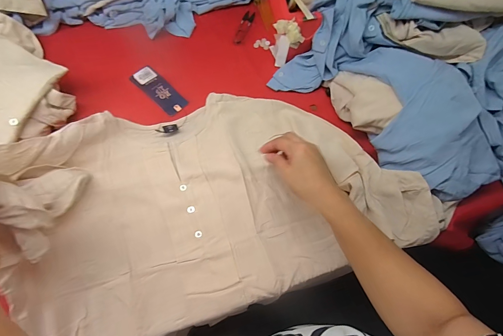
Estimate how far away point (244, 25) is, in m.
0.601
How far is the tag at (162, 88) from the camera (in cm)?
53.1
